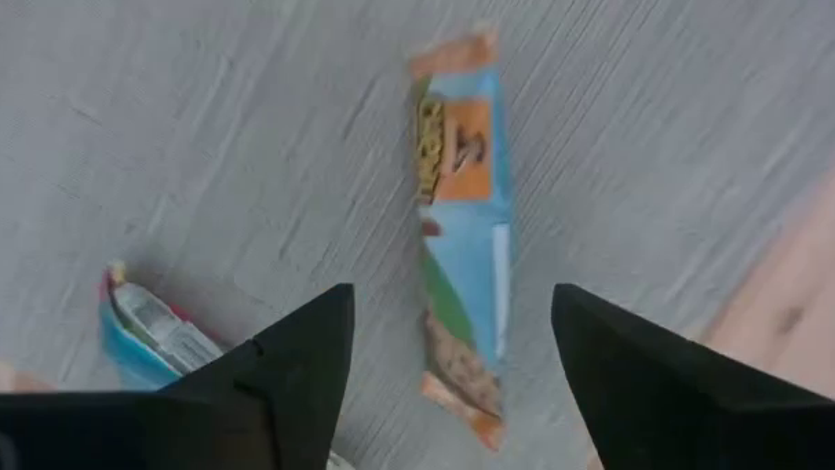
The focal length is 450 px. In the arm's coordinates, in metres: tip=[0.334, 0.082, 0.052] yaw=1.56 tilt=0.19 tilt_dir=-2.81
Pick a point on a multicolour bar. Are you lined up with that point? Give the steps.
Multicolour bar: pixel (460, 284)
Spot straight below the gripper: (451, 248)
Error right in the image ≈ 0.003 m
Error up in the image ≈ -0.014 m
Image right, in the arm's axes = (cos(yaw), sin(yaw)) = (cos(1.56), sin(1.56)) = (0.011, 1.000)
Image up, in the arm's axes = (-sin(yaw), cos(yaw)) = (-1.000, 0.011)
Move = error right × image right + error up × image up = 0.003 × (0.011, 1.000) + (-0.014) × (-1.000, 0.011) = (0.014, 0.003) m
New position = tip + move = (0.334, 0.082) + (0.014, 0.003) = (0.348, 0.085) m
Length of the move = √(0.014² + 0.003²) = 0.014 m
Lined up (within 0.02 m)? 0.014 < 0.02, so yes
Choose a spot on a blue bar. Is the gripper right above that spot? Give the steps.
Blue bar: pixel (156, 335)
Spot straight below the gripper: (451, 248)
Error right in the image ≈ -0.123 m
Error up in the image ≈ -0.042 m
Image right, in the arm's axes = (cos(yaw), sin(yaw)) = (cos(1.56), sin(1.56)) = (0.011, 1.000)
Image up, in the arm's axes = (-sin(yaw), cos(yaw)) = (-1.000, 0.011)
Move = error right × image right + error up × image up = -0.123 × (0.011, 1.000) + (-0.042) × (-1.000, 0.011) = (0.041, -0.123) m
New position = tip + move = (0.334, 0.082) + (0.041, -0.123) = (0.375, -0.041) m
Length of the move = √(0.041² + (-0.123)²) = 0.130 m
Lined up (within 0.02 m)? 0.130 ≥ 0.02, so no
